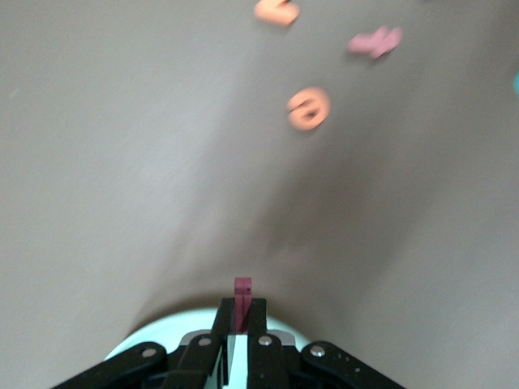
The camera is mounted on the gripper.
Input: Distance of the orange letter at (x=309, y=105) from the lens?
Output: 21.8 cm
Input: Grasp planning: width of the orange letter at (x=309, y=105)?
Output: 3.2 cm
